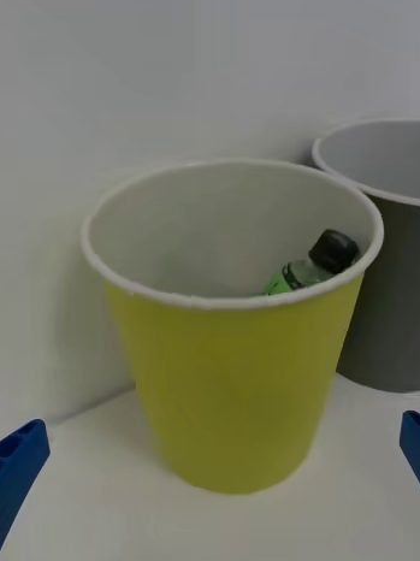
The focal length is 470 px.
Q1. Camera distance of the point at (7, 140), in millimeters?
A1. 328 millimeters

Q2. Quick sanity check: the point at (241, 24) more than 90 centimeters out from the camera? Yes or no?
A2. no

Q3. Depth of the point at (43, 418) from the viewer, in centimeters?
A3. 46.3 centimeters

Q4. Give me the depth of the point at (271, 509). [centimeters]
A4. 38.7 centimeters

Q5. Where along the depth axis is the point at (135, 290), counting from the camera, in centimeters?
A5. 26.9 centimeters

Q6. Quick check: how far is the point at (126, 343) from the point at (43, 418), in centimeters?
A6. 19.2 centimeters

